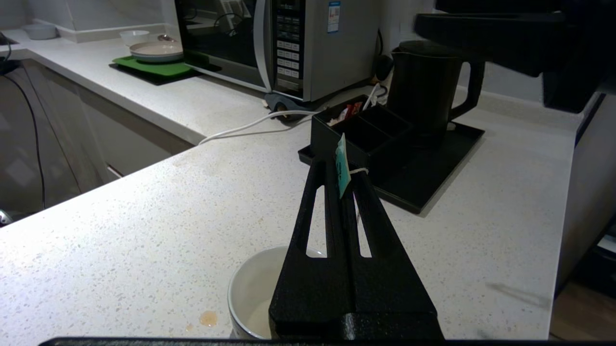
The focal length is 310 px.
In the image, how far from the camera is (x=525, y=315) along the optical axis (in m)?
0.335

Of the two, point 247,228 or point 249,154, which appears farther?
point 249,154

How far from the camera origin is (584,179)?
0.777 m

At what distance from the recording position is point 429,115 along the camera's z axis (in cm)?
59.5

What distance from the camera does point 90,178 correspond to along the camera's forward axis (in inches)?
61.17

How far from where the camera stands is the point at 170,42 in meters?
1.120

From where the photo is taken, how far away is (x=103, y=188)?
19.22 inches

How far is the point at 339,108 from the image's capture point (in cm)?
55.8

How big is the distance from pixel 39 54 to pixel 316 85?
3.681 feet

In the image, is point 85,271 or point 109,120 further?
point 109,120

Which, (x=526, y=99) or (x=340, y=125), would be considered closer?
(x=340, y=125)

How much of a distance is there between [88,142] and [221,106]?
34.88 inches

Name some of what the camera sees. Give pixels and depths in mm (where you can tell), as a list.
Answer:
- small teal paper tag [342, 166]
- microwave [308, 43]: 660 mm
- kettle [423, 86]: 569 mm
- black organizer box [361, 132]: 548 mm

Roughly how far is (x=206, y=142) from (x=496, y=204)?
52.6 cm

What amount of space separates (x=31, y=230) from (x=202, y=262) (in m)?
0.241

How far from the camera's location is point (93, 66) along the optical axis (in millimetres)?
1037

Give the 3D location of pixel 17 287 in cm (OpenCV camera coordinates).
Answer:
(-31.8, 11.7, 34.0)

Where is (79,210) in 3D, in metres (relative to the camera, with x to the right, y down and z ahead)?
(-0.329, 0.044, 0.445)
